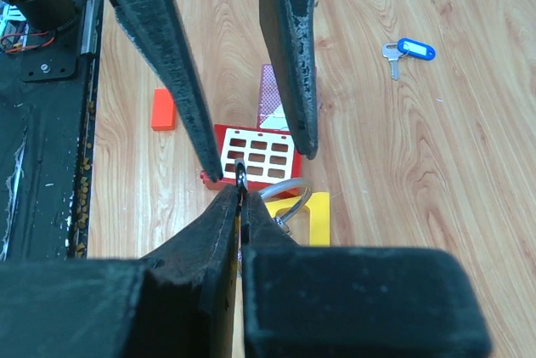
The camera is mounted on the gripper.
If you had to point to where the small orange block located at <163, 119> isn't, would you point right or left of centre?
Answer: right
In the camera image, which way should you not move to go from the key located at <391, 52> toward the small orange block located at <163, 119>, right or left?
Answer: right
Were the photo printed and hung upside down on a wall, which of the small orange block located at <163, 119> or the key located at <391, 52> would be seen nearer the ceiling?
Answer: the small orange block
